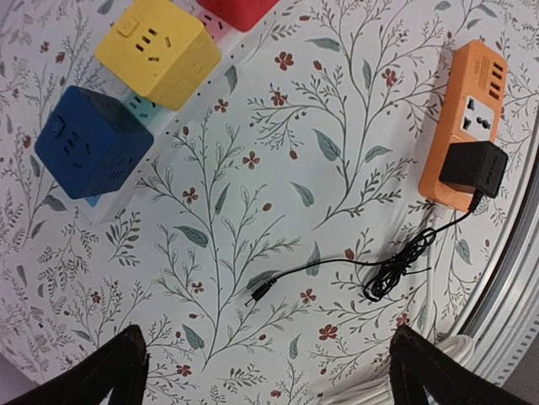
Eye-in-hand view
<question>If you index the photo as a matrix with rows counted from the top, does the black plug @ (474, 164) sit in an earlier row than the red cube @ (242, 14)?</question>
<answer>no</answer>
<question>If y grows downward from the top of the photo, does the black plug have a bigger y than the red cube @ (242, 14)?</question>
<answer>yes</answer>
<question>If the orange power strip and the red cube @ (242, 14) were packed in a box in reverse order from how the photo shows them, which side would the red cube @ (242, 14) be on, left or right?</question>
<answer>right</answer>
<question>Of the red cube @ (242, 14) and the black plug, how many sit further right in the photo than the black plug: one or none?</question>
<answer>none</answer>
<question>Relative to the black plug, is steering to the right a move away from or toward it?</question>
<answer>toward</answer>
<question>Would an arrow drawn from the gripper pointing toward the orange power strip aim to the right or left?</question>
<answer>right</answer>
